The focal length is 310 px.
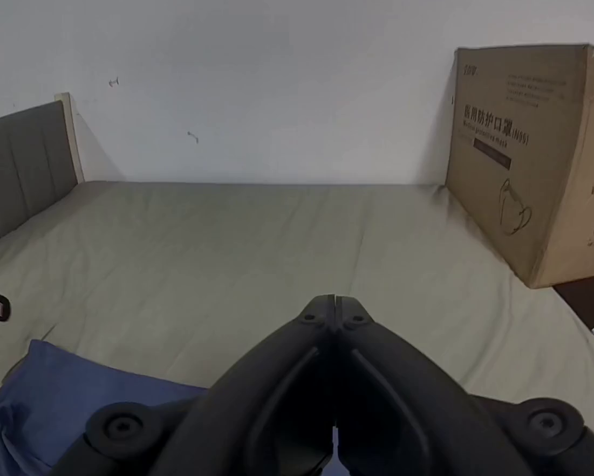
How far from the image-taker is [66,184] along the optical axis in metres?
1.046

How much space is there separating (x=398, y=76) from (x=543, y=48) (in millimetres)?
530

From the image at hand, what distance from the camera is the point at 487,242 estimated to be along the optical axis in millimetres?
683

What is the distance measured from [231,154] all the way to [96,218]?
0.515 m

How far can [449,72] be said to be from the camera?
0.828m

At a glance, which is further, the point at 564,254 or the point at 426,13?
the point at 426,13

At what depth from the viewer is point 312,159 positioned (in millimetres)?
1040

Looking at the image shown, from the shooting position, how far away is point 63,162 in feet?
3.323

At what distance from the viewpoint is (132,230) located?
0.784 metres

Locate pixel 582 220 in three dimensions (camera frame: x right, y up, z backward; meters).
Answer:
(0.551, -0.001, -0.425)

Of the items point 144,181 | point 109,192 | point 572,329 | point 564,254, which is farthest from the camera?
point 144,181

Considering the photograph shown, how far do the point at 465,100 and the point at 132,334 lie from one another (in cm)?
104.6

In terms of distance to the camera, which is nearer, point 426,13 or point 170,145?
point 426,13

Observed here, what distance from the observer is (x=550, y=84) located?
1.280 feet

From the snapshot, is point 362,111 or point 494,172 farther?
point 362,111

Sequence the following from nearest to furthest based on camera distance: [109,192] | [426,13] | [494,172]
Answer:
[494,172], [426,13], [109,192]

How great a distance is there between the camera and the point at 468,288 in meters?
0.551

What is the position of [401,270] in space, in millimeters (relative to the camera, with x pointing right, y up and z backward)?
(216, -74, -620)

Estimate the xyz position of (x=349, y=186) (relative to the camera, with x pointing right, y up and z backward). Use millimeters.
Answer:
(181, 175, -1028)

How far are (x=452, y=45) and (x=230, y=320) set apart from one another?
3.345 feet

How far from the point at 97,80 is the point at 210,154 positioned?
57.4 cm

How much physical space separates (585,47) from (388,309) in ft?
1.889

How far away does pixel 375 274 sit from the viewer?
0.618 m
